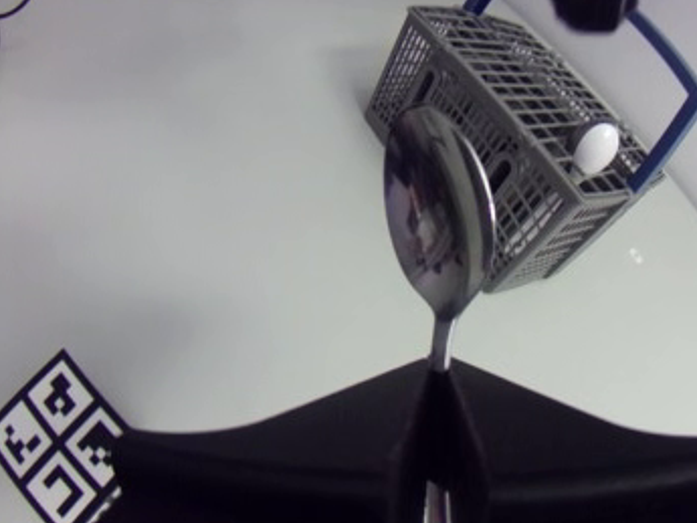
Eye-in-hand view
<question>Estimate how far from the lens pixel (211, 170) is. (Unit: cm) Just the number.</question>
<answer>33.1</answer>
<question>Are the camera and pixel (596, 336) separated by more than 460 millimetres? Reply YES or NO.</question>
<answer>NO.</answer>
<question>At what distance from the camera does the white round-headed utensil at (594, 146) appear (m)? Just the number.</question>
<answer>0.252</answer>
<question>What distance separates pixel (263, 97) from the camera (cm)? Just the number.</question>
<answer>39.6</answer>
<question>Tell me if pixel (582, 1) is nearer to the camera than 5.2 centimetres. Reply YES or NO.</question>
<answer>NO.</answer>
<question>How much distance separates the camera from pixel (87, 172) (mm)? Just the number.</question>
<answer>297</answer>
